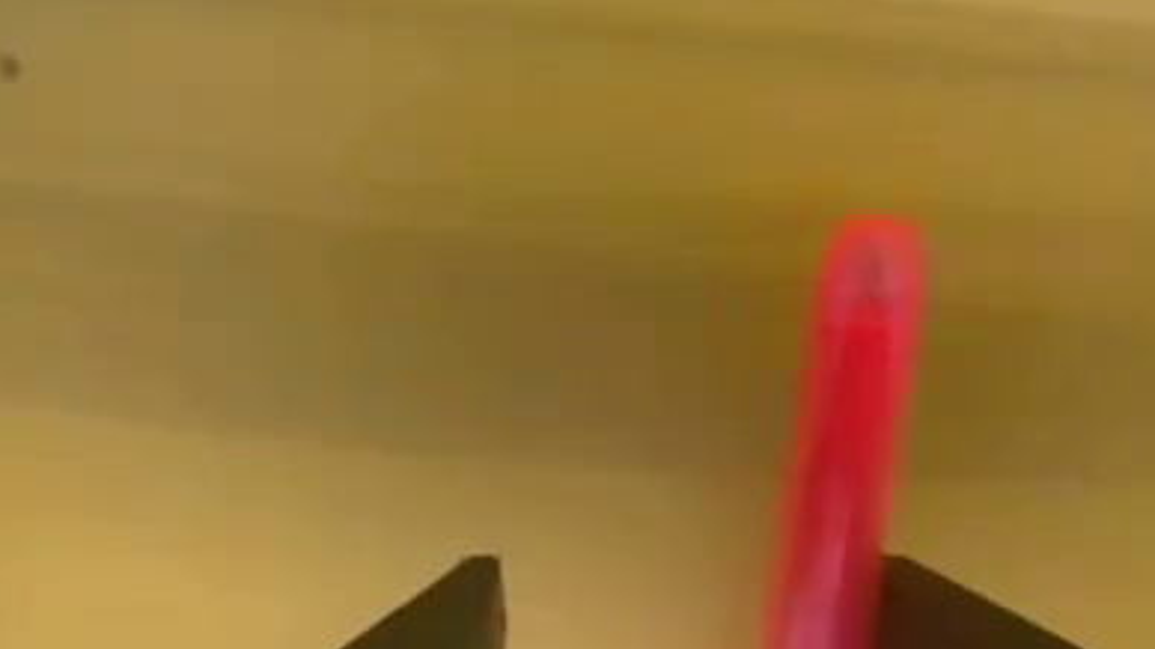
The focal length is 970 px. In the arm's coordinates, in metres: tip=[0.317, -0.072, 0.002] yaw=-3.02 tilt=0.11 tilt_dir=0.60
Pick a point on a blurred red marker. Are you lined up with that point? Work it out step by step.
Blurred red marker: pixel (823, 579)
Where the gripper would land: (692, 540)
Offset right in the picture ≈ 0.016 m
Offset up in the picture ≈ -0.001 m
Picture right, in the arm's axes = (cos(yaw), sin(yaw)) = (cos(-3.02), sin(-3.02)) = (-0.993, -0.121)
Picture up, in the arm's axes = (-sin(yaw), cos(yaw)) = (0.121, -0.993)
Move = offset right · picture right + offset up · picture up = 0.016 · (-0.993, -0.121) + (-0.001) · (0.121, -0.993) = (-0.016, -0.001) m
Goal = tip + move = (0.317, -0.072) + (-0.016, -0.001) = (0.301, -0.073) m
Distance to move = √((-0.016)² + (-0.001)²) = 0.016 m
Lined up (within 0.02 m)? 0.016 < 0.02, so yes
